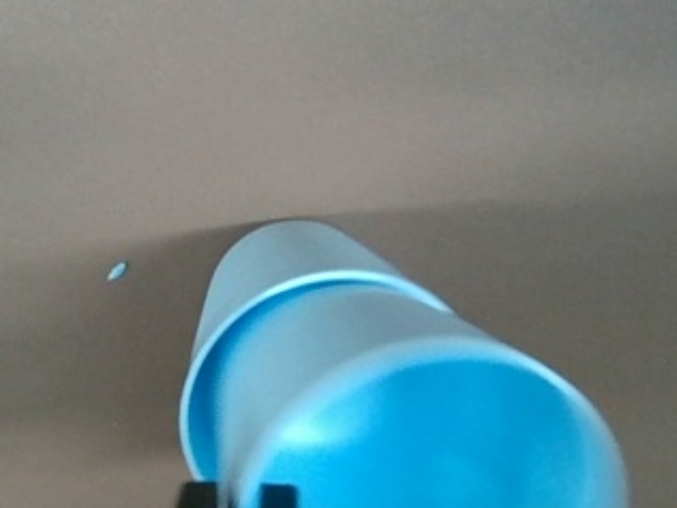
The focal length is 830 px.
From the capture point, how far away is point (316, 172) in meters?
0.269

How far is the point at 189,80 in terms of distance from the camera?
253mm

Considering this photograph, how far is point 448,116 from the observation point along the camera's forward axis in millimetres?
269

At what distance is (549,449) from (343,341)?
59 mm

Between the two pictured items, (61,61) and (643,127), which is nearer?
(61,61)

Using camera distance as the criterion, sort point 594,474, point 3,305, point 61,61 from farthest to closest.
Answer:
point 3,305
point 61,61
point 594,474

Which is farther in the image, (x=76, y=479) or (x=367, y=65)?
(x=76, y=479)

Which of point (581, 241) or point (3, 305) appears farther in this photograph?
point (581, 241)

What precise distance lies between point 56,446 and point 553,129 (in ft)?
0.663

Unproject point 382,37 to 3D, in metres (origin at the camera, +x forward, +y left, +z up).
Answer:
(0.258, -0.013, 0.067)

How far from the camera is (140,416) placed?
289 mm

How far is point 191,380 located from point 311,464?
0.051 metres

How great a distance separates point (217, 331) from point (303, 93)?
0.092 meters

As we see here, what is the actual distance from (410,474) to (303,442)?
36mm

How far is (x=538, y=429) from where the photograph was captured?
192mm

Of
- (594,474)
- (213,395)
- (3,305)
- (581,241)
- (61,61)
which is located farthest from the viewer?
(581,241)

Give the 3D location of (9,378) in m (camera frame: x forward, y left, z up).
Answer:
(0.276, 0.112, -0.042)

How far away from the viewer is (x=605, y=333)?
30.6 cm

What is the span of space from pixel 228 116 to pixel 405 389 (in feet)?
0.326

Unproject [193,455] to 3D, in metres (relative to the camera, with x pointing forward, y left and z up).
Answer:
(0.200, 0.035, -0.049)

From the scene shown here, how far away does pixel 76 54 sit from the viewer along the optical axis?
0.245m

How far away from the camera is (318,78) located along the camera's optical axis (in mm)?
259

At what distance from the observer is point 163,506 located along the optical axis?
0.302m
